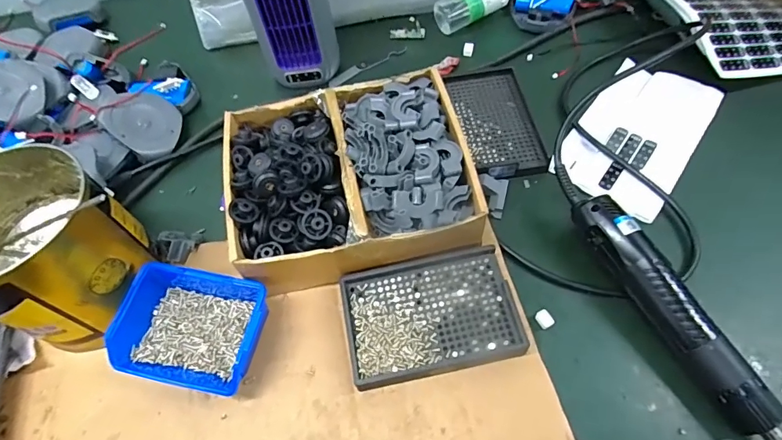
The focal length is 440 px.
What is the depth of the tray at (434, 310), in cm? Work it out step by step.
Opposite edges: (347, 334), (513, 298)
Actual size ≈ 14.1 cm
Apparent size = √((513 − 347)² + (334 − 298)²) = 170 px
Depth = focal length × actual size ÷ apparent size = 440 × 14.1 ÷ 170 = 36.5 cm
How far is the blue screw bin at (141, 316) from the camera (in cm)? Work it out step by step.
Opposite edges: (117, 311), (257, 343)
Actual size ≈ 11.6 cm
Apparent size = √((257 − 117)² + (343 − 311)²) = 144 px
Depth = focal length × actual size ÷ apparent size = 440 × 11.6 ÷ 144 = 35.4 cm
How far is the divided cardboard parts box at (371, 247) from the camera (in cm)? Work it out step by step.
Opposite edges: (225, 221), (474, 162)
Actual size ≈ 23.0 cm
Apparent size = √((474 − 225)² + (221 − 162)²) = 256 px
Depth = focal length × actual size ÷ apparent size = 440 × 23.0 ÷ 256 = 39.5 cm
